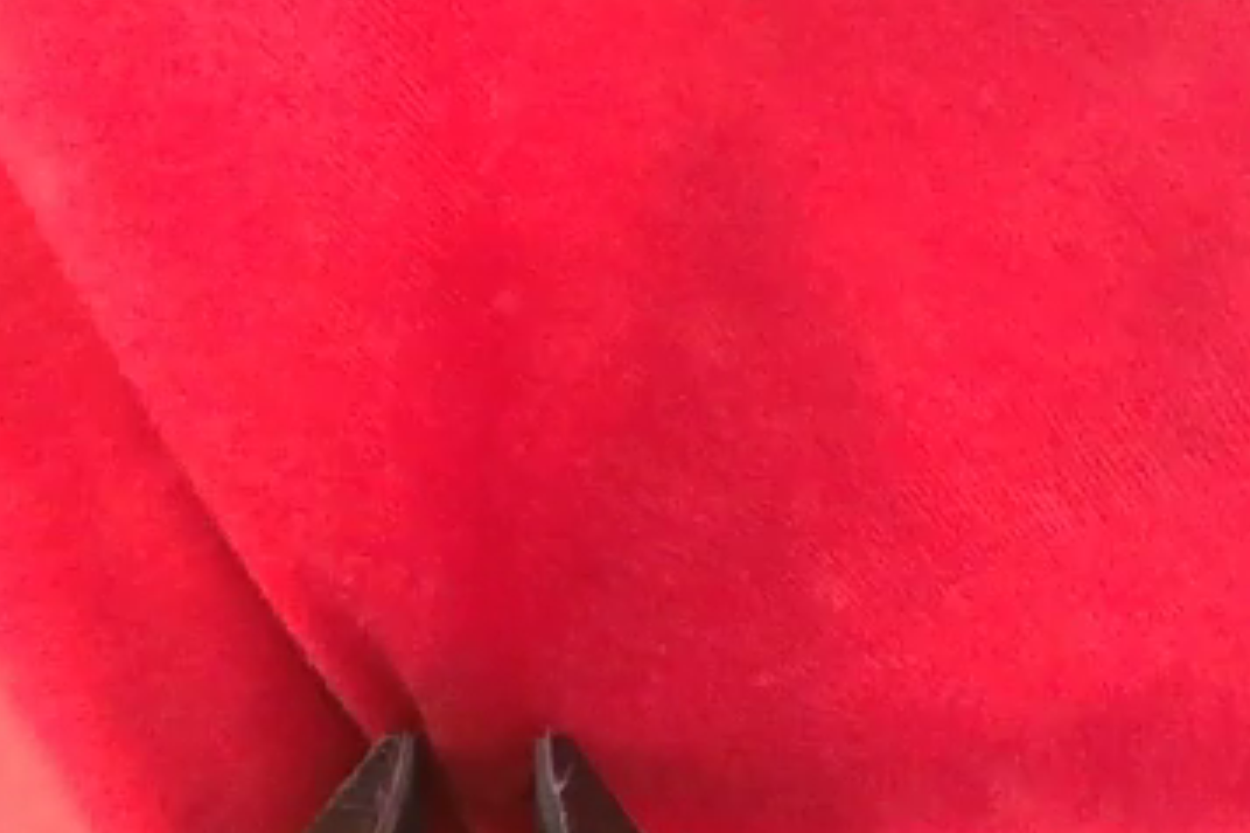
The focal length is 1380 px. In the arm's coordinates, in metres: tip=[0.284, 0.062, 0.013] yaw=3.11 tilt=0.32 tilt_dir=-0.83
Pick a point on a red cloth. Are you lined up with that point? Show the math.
Red cloth: pixel (877, 274)
Spot straight below the gripper: (471, 762)
Offset right in the picture ~ 0.034 m
Offset up in the picture ~ 0.057 m
Picture right, in the arm's axes = (cos(yaw), sin(yaw)) = (cos(3.11), sin(3.11)) = (-1.000, 0.032)
Picture up, in the arm's axes = (-sin(yaw), cos(yaw)) = (-0.032, -1.000)
Move = offset right * picture right + offset up * picture up = 0.034 * (-1.000, 0.032) + 0.057 * (-0.032, -1.000) = (-0.036, -0.056) m
New position = tip + move = (0.284, 0.062) + (-0.036, -0.056) = (0.248, 0.006) m
Length of the move = sqrt((-0.036)**2 + (-0.056)**2) = 0.067 m
Lined up (within 0.02 m)? 0.067 >= 0.02, so no
